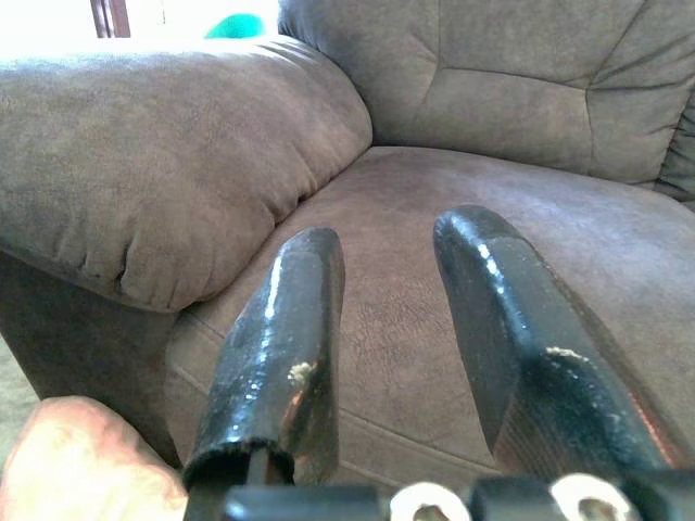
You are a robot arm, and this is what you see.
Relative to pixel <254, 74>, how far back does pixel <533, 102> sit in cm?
~17.0cm
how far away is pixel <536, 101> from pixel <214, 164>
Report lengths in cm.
~51.5cm
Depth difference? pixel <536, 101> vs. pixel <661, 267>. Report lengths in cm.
~25.9cm
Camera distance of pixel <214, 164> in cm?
~33.4cm
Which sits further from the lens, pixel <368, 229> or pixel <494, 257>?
Pixel <368, 229>
